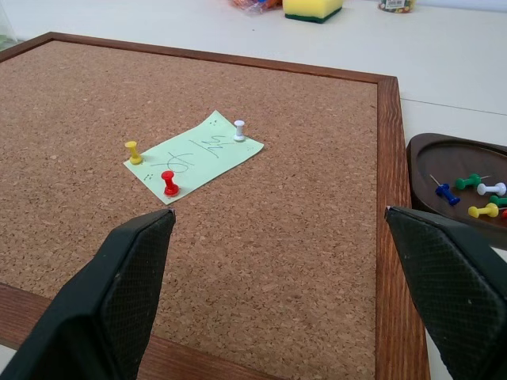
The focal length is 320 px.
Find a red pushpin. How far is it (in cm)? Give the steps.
Position in the image: (171, 190)
Opposite edges: (168, 170), (172, 195)
Size in pixels = √((172 - 168)² + (195 - 170)²) = 25 px
Physical size ≈ 1.4 cm
Distance = focal length · physical size / size in pixels = 320 · 1.4 / 25 = 17.9 cm
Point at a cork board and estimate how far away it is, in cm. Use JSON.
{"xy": [272, 273], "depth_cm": 13.8}
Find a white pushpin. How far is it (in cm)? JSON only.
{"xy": [492, 189], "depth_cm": 18.1}
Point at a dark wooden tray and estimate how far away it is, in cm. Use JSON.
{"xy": [447, 157], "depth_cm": 20.9}
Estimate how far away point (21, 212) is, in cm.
16.1
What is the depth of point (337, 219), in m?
0.162
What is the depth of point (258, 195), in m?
0.174
